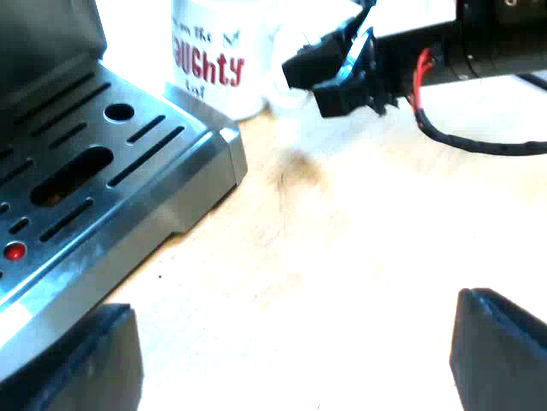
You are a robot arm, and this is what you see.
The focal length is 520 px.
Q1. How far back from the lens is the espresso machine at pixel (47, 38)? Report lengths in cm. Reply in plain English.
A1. The espresso machine at pixel (47, 38) is at a depth of 33.1 cm.

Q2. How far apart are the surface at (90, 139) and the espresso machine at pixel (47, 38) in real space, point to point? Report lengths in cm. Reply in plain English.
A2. The distance of the surface at (90, 139) from the espresso machine at pixel (47, 38) is about 7.3 cm.

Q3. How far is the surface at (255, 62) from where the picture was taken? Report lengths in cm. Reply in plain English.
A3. The depth of the surface at (255, 62) is 39.4 cm.

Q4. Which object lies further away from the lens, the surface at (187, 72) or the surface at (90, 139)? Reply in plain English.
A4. Comparing the surface at (90, 139) and the surface at (187, 72), the more distant object is the surface at (187, 72).

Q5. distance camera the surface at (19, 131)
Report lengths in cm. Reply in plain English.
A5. Looking through the camera, the surface at (19, 131) is about 31.6 cm away.

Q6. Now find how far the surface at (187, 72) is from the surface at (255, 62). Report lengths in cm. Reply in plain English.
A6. A straight line from the surface at (255, 62) to the surface at (187, 72) would be 5.2 cm long.

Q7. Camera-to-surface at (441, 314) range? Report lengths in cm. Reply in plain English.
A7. In camera coordinates, the surface at (441, 314) has a depth of 34.7 cm.

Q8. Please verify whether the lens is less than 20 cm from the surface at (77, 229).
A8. No.

